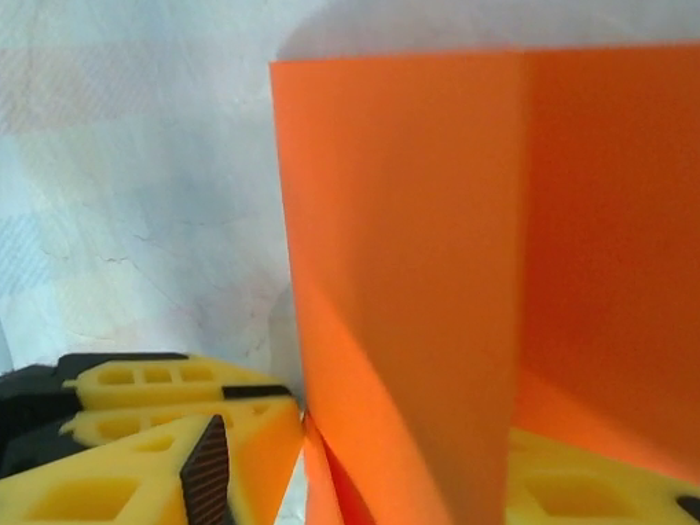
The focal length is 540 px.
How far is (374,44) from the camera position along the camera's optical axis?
10.9 cm

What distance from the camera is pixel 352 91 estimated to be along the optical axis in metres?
0.102

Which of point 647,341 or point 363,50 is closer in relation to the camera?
point 647,341

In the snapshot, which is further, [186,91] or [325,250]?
[186,91]

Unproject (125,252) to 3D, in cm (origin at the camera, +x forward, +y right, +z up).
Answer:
(23.6, -10.0, 0.5)

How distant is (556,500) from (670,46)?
0.208ft

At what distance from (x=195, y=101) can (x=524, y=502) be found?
14.0 cm

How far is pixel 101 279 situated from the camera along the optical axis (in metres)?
0.271

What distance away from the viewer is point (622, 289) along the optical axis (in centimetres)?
9.0

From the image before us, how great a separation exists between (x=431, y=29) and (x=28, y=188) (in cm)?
30.6

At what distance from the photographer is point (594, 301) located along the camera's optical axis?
0.308 ft

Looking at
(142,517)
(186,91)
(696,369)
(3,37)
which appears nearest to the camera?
(142,517)

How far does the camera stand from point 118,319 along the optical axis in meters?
0.270

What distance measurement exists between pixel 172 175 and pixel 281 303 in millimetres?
64

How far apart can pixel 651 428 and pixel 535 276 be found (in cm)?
3.1

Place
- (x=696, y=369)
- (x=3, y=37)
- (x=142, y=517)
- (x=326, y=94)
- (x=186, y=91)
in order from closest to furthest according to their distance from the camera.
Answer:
(x=142, y=517), (x=696, y=369), (x=326, y=94), (x=186, y=91), (x=3, y=37)

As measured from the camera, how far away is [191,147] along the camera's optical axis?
171 mm

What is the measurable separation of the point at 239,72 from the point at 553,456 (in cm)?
11.7

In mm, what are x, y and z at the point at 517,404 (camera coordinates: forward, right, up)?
(112, 34, -29)

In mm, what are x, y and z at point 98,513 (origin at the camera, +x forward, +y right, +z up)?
(71, -33, -33)

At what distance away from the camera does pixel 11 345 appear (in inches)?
20.33

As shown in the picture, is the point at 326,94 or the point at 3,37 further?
the point at 3,37

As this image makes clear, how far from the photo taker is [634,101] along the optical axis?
0.263 feet
